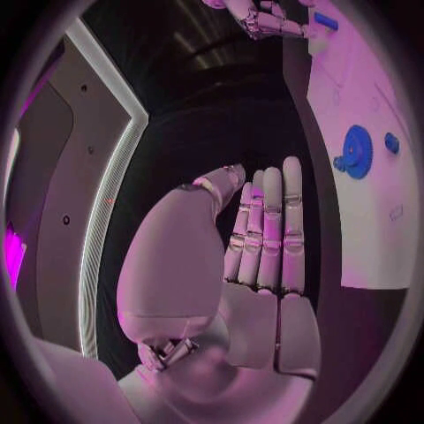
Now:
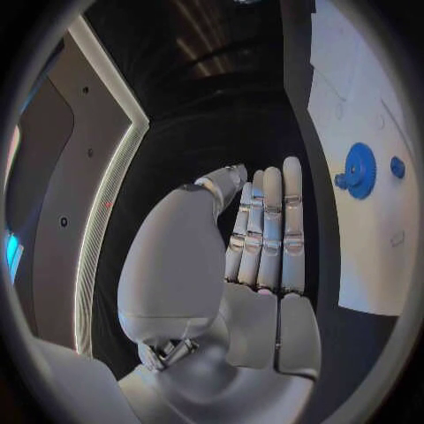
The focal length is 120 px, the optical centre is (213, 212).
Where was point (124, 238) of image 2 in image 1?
[127, 234]
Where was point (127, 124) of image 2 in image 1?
[127, 121]
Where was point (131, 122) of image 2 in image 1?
[130, 118]
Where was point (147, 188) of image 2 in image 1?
[149, 183]
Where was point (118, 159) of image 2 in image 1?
[119, 156]
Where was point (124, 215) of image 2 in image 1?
[125, 211]
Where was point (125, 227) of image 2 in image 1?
[127, 222]
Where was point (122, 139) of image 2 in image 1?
[121, 135]
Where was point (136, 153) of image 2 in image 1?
[136, 149]
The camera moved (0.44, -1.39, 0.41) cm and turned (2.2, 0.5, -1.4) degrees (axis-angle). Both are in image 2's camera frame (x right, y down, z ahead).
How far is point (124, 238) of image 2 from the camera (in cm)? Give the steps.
Same point in image 1: (127, 234)
Lens distortion: too large to triangulate
Estimated depth ≈ 79.4 cm
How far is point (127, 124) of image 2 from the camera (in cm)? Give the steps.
Same point in image 1: (127, 121)
Lens distortion: too large to triangulate
Estimated depth ≈ 102.3 cm
